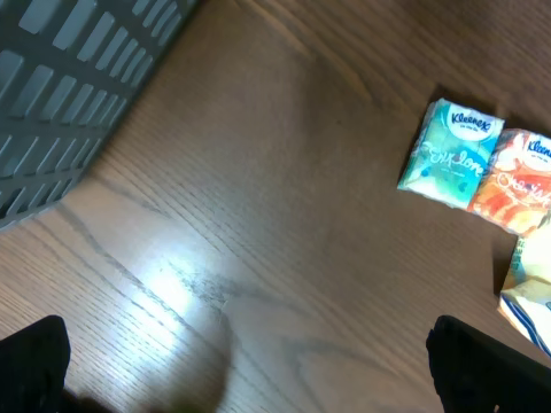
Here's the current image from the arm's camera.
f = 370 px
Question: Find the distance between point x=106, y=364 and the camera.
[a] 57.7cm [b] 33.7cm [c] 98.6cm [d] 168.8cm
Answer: [b] 33.7cm

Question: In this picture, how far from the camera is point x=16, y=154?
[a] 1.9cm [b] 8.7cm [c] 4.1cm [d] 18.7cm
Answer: [d] 18.7cm

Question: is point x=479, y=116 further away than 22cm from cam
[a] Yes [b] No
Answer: [a] Yes

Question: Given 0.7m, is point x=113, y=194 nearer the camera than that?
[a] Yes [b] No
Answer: [a] Yes

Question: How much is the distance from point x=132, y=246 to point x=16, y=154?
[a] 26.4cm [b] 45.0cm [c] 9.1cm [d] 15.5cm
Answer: [d] 15.5cm

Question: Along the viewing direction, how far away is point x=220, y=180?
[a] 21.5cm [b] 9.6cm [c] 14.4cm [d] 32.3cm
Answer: [d] 32.3cm

